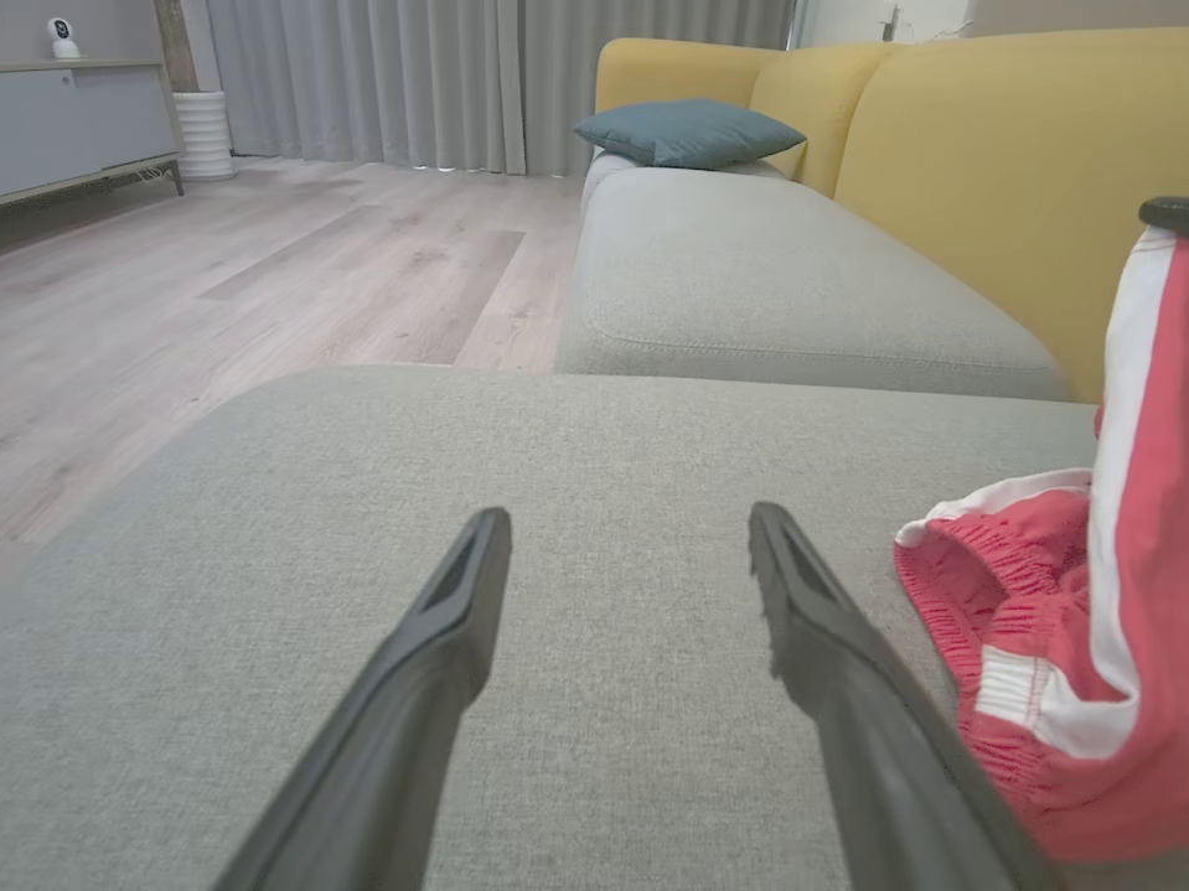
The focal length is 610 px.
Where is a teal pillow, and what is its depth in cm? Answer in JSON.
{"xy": [701, 133], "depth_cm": 153.5}
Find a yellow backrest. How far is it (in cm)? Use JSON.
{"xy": [1025, 133], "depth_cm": 80.2}
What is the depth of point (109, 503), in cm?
31.0
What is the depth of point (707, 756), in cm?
20.0
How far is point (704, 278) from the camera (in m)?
0.699
